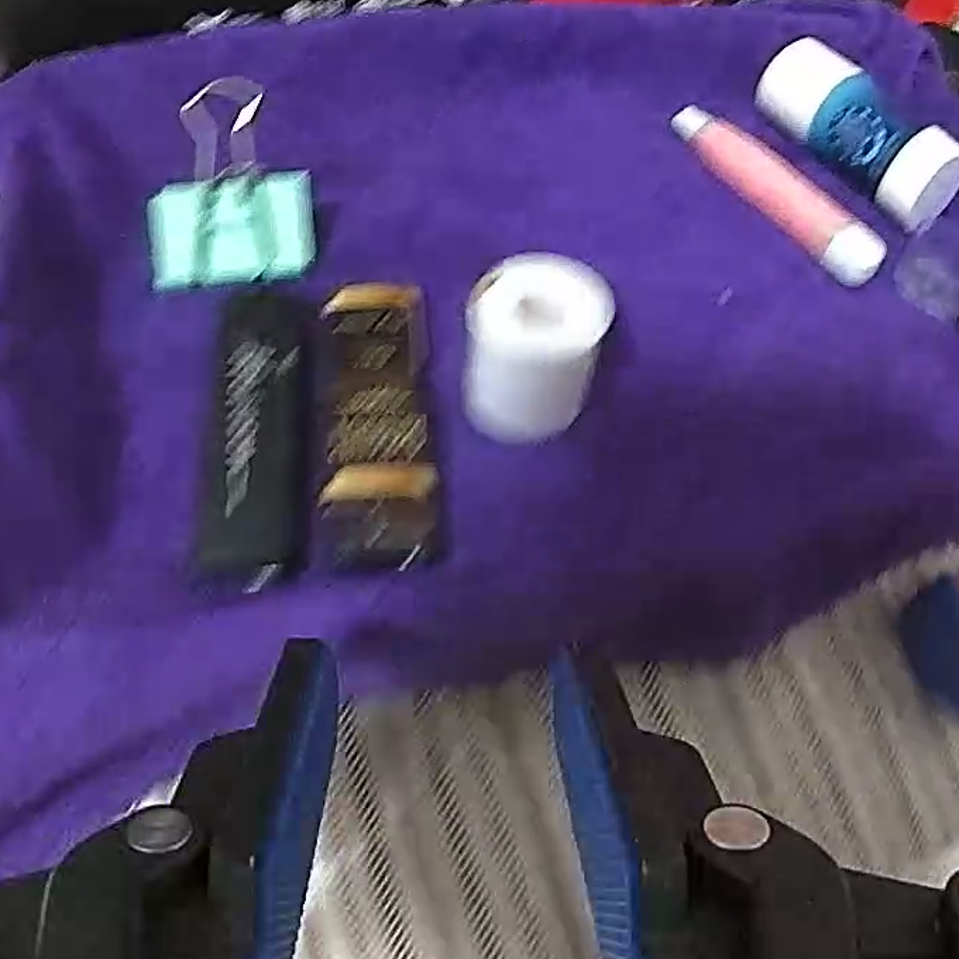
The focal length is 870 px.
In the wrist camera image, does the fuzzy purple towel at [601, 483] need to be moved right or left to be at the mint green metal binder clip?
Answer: Left
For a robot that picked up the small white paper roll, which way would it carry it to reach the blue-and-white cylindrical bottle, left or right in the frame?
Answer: Right
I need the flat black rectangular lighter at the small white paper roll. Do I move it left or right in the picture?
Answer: Right
